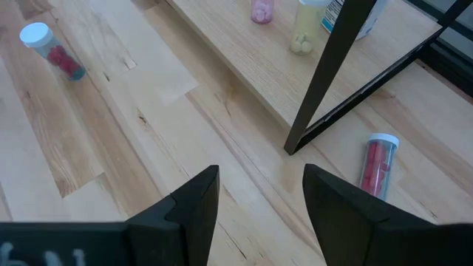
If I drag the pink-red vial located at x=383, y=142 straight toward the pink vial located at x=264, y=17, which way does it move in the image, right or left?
Left.
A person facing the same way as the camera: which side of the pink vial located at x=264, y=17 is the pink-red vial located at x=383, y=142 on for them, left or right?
Right.
